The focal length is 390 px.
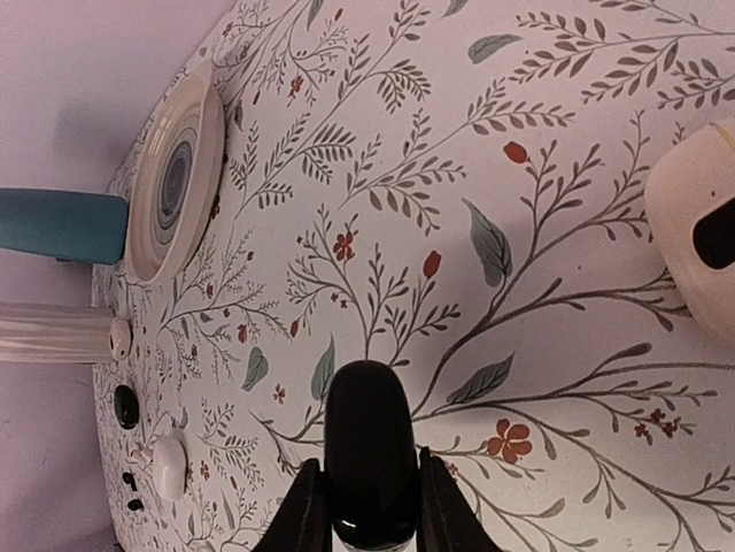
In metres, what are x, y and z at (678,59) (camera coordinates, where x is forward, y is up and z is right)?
(0.083, 0.067, 0.097)

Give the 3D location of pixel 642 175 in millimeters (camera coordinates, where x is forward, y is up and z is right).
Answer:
(94, 29, 81)

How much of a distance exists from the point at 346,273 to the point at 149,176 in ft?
1.038

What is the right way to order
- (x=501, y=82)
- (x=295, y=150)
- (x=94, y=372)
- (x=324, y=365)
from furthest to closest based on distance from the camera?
(x=94, y=372) → (x=295, y=150) → (x=324, y=365) → (x=501, y=82)

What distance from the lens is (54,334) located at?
0.400 meters

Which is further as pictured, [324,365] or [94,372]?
[94,372]

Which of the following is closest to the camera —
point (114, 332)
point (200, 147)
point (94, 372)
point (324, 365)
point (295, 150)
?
point (324, 365)

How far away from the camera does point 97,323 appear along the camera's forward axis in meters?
0.451

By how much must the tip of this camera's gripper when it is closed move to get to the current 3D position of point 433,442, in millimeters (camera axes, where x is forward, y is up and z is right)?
(41, -9, 22)

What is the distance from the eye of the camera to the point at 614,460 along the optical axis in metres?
0.091

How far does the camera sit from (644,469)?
84 millimetres

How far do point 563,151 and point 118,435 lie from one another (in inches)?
24.60

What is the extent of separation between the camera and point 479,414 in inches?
4.86

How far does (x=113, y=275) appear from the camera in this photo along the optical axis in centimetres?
51.0

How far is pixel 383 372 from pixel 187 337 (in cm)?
23.9

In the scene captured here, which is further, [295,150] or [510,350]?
[295,150]

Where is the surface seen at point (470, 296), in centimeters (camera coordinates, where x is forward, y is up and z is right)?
(13.1, -0.7, 3.5)

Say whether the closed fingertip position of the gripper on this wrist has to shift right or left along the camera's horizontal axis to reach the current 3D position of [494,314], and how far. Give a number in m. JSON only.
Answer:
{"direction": "right", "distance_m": 0.040}

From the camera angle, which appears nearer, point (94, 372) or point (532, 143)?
point (532, 143)

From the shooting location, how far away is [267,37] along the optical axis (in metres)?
0.252

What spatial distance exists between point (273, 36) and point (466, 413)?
0.891 ft

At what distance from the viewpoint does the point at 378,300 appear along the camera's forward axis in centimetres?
15.8

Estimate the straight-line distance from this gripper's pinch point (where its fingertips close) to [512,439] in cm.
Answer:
5.0

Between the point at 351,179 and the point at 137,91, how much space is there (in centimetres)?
43.0

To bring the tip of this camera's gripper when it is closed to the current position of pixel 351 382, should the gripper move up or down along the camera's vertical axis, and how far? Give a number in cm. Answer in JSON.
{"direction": "up", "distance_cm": 2.6}

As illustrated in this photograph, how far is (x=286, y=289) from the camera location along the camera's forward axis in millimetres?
200

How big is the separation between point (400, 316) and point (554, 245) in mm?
64
